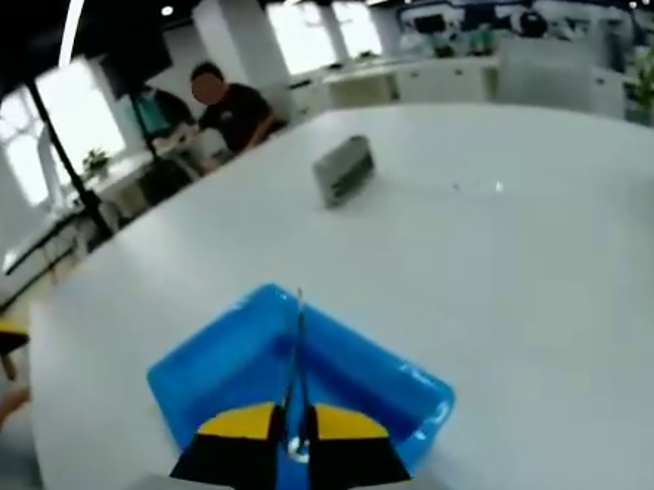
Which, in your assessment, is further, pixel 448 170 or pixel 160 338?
pixel 448 170

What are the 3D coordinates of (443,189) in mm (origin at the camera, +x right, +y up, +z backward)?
(163, 76, -409)

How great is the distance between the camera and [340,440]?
0.074 meters

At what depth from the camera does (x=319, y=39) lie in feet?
15.330

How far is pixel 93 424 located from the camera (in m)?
0.203

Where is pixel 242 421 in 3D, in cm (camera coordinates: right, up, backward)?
(-2.4, -5.3, -8.1)

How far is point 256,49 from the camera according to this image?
3266 millimetres

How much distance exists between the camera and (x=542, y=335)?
19.0cm

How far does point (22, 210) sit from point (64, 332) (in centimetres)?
391.2

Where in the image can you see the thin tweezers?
(297, 363)

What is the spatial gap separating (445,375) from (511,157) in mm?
413

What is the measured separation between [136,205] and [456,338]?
2.993 m

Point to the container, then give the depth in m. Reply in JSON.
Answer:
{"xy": [405, 391], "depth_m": 0.157}

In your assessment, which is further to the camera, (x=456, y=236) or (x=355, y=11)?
(x=355, y=11)

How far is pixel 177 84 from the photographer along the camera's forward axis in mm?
3559

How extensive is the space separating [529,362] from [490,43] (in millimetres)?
5250

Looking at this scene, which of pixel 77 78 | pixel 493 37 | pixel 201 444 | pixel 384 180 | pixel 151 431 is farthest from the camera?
pixel 493 37

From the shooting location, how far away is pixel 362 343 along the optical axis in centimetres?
17.3

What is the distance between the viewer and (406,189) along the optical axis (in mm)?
435
